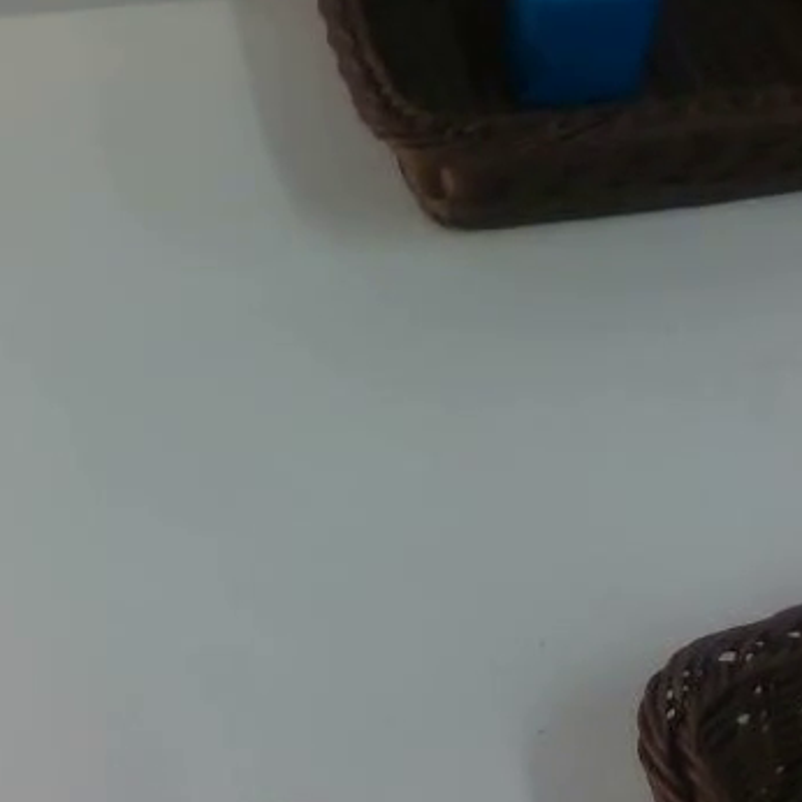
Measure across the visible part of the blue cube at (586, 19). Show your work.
True size: about 5.8 cm
Edge pixels: (508, 19), (654, 19)
Apparent size = 654 - 508 = 146 px
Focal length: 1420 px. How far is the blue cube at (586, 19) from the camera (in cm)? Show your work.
Depth = focal length * true size / apparent size = 1420 * 5.8 / 146 = 56.4 cm
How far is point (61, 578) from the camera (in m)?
0.49
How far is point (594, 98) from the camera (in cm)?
60.2
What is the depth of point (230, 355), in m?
0.55
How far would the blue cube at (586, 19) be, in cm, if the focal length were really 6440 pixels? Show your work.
Depth = focal length * true size / apparent size = 6440 * 5.8 / 146 = 255.8 cm
